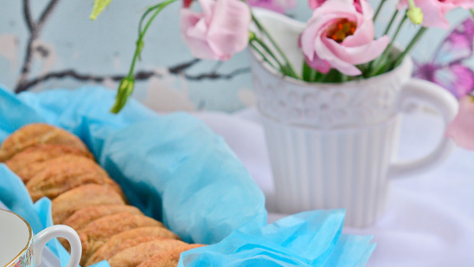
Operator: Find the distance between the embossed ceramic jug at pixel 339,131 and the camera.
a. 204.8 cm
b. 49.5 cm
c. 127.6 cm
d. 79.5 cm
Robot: d
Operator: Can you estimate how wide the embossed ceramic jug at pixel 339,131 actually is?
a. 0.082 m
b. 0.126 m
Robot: b
